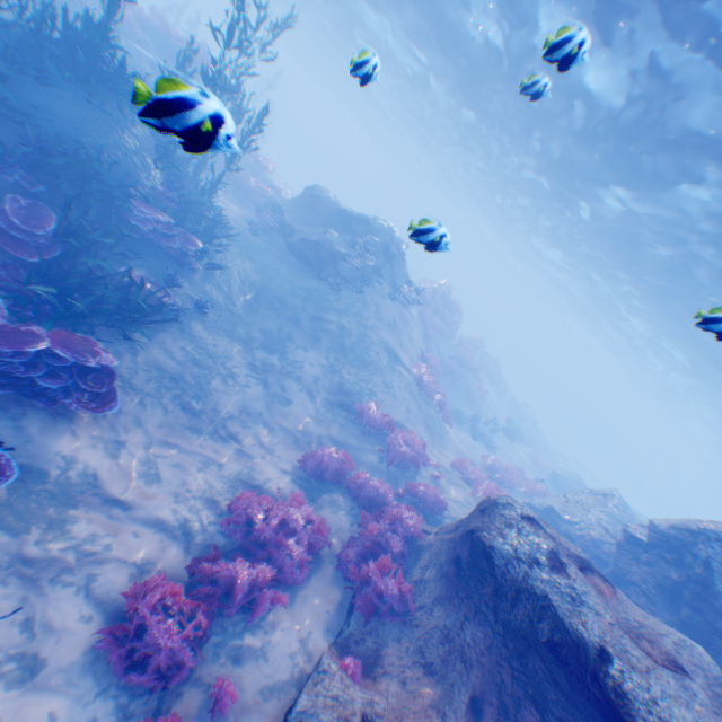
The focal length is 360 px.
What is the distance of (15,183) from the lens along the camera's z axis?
7.55 meters

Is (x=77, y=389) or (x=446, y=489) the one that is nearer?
(x=77, y=389)

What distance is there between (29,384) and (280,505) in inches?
193

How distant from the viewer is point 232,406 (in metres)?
9.82

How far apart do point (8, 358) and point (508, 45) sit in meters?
19.0

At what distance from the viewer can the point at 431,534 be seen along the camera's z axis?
8539 millimetres

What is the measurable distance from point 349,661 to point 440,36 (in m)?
24.3

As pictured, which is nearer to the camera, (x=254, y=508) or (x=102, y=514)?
(x=102, y=514)

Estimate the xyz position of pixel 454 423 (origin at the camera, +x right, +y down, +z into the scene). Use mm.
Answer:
(5769, 3881, 22375)

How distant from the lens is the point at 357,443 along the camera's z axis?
37.9 ft

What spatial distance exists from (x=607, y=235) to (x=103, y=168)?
23883 millimetres

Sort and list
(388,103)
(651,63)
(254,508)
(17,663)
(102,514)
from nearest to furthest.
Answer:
(17,663) < (102,514) < (254,508) < (651,63) < (388,103)

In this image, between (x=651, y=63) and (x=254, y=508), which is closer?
(x=254, y=508)

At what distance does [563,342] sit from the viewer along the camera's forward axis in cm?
7738

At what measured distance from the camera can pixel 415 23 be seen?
18.6 m

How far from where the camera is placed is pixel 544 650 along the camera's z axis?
17.3 ft

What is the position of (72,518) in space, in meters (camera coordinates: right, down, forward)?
(-4.53, 2.47, 5.67)

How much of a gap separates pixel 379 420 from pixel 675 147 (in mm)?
13265

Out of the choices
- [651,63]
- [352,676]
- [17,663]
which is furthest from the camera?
[651,63]

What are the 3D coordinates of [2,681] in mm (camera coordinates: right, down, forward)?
(-4008, 3591, 4039)

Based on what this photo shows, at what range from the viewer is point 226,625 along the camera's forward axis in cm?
557

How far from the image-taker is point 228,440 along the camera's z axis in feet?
29.8

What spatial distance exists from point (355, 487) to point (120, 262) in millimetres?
8407
